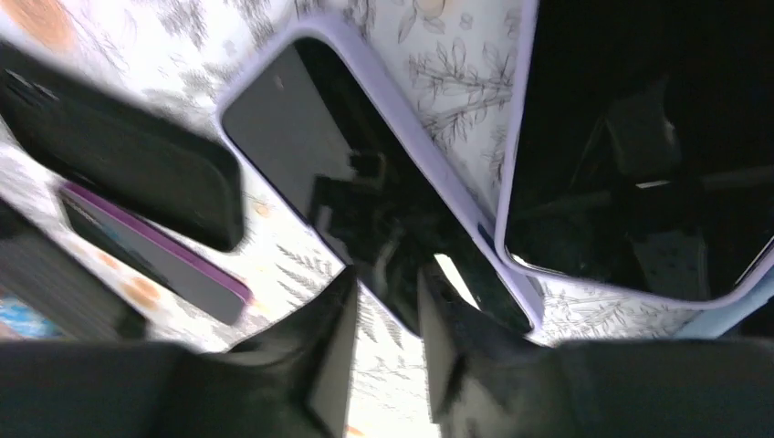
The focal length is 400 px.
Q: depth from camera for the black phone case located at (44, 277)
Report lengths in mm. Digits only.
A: 350
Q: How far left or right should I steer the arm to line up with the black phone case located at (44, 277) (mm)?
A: left 310
